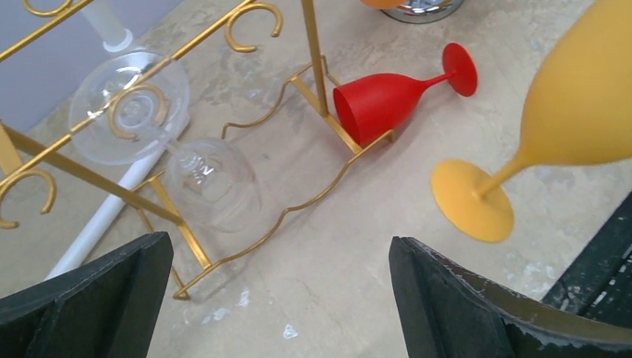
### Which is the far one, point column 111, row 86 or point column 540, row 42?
point column 540, row 42

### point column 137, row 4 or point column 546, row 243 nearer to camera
point column 546, row 243

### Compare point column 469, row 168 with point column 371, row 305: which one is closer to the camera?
point column 469, row 168

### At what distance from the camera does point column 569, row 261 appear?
47.3 cm

